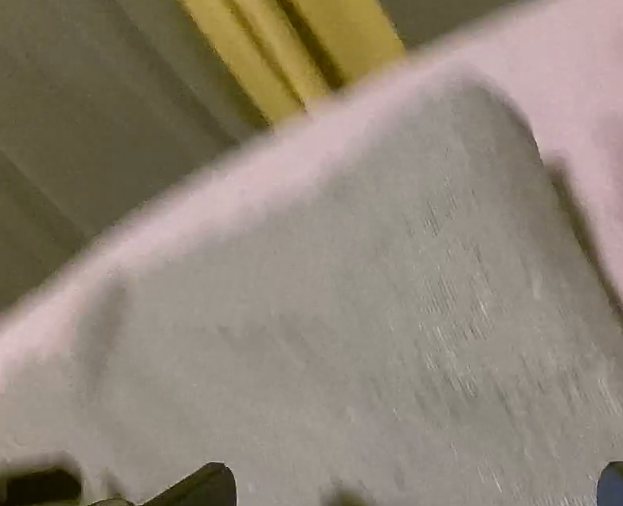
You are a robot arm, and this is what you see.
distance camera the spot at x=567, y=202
It's about 10.2in away.
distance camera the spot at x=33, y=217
It's about 52.0in away.
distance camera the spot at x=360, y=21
It's about 41.6in away.
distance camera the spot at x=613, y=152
It's about 10.3in away.
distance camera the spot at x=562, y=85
It's about 12.8in away.
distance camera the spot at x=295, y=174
It's about 17.7in away.
